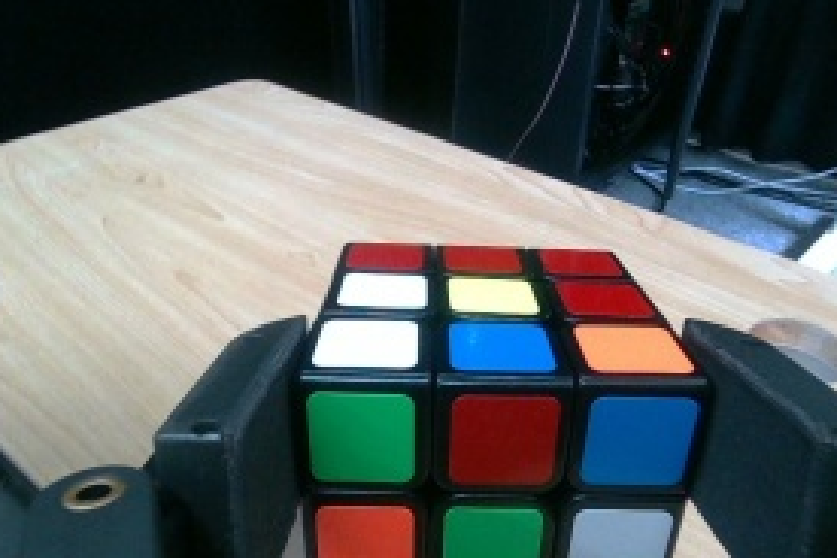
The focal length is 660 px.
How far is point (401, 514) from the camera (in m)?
0.086
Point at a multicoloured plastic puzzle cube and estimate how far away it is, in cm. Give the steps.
Location: (501, 383)
Endpoints: (309, 450), (691, 461)
Apparent span = √((691 - 309)² + (461 - 450)²) = 382 px
True span ≈ 4.8 cm
Depth = focal length · true span / apparent span = 660 · 4.8 / 382 = 8.3 cm
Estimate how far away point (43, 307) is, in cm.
33.8
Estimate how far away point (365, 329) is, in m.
0.087
